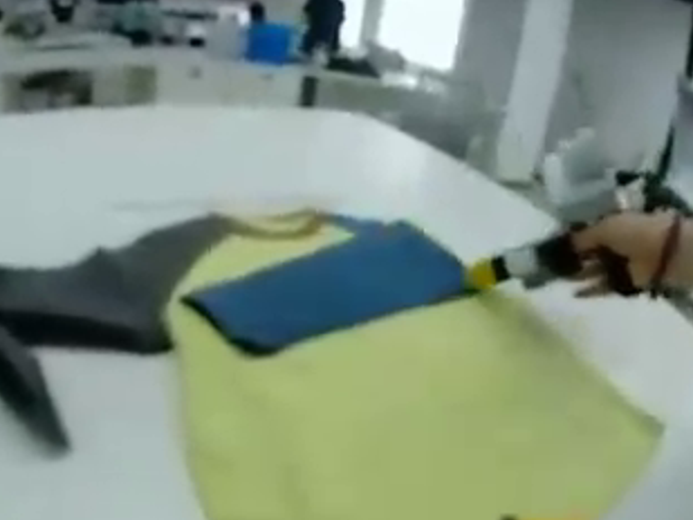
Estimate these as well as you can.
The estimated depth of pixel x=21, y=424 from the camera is 213 mm.
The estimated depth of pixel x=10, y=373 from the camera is 233 mm.
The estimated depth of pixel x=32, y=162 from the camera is 584 mm.
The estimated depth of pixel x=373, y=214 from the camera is 626 mm.
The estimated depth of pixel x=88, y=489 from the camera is 194 mm.
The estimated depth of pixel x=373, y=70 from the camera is 2898 mm.
